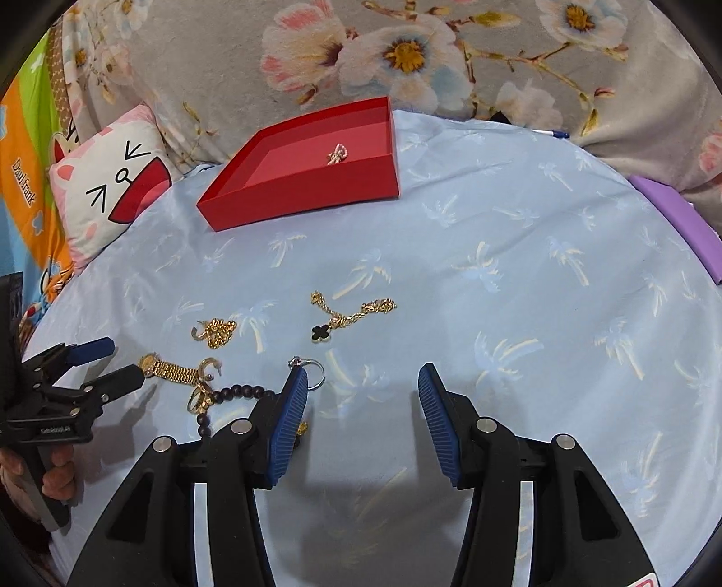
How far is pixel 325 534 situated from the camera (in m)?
0.10

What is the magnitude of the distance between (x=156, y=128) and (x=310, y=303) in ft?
2.49

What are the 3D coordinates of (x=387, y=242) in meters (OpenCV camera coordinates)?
(0.021, -0.052, 0.235)

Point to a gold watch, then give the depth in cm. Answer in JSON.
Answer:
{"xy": [174, 369], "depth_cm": 17.7}

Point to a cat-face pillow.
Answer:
(109, 189)

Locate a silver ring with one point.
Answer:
(314, 372)

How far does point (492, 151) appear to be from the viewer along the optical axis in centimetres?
29.5

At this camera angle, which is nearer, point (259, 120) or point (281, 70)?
point (281, 70)

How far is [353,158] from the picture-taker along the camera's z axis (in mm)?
344

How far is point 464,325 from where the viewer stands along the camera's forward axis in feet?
0.54

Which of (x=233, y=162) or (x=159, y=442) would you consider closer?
(x=159, y=442)

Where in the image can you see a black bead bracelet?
(234, 394)

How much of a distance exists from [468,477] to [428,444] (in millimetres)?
63

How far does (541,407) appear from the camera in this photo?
4.72 inches

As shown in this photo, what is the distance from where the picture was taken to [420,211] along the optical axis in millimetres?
260

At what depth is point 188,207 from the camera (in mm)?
401

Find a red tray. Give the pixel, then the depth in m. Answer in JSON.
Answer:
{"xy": [316, 189], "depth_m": 0.268}

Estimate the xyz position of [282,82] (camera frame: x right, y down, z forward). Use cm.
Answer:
(-15.2, -41.5, 38.7)

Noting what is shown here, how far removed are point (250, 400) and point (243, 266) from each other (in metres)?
0.14

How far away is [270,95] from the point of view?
413mm

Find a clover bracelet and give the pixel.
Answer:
(344, 321)

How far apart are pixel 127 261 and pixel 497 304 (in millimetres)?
520

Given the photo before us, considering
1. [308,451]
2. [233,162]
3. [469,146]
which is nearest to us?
[308,451]
